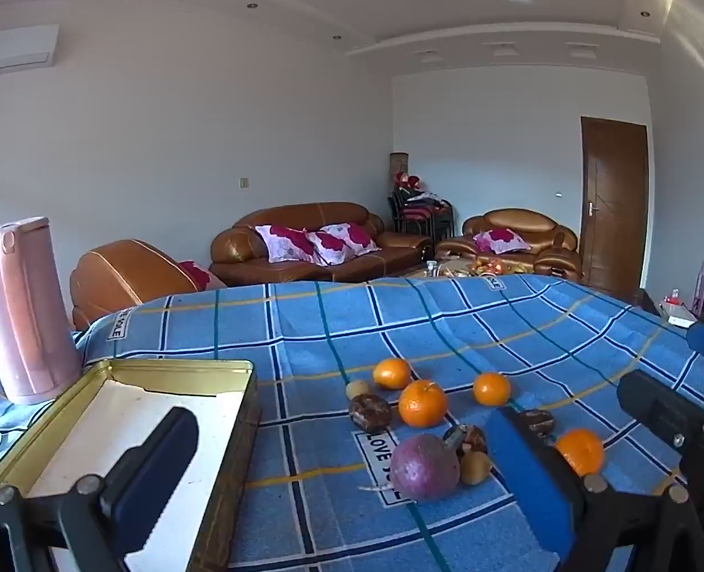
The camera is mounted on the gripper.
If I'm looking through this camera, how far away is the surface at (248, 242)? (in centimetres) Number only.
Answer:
259.6
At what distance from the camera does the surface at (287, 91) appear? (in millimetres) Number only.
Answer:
3084
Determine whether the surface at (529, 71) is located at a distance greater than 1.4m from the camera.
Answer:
yes
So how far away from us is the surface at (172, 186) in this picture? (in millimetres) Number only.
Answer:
2365
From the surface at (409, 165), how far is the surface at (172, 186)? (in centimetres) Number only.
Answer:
326.2
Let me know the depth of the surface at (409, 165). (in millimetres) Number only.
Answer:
4625
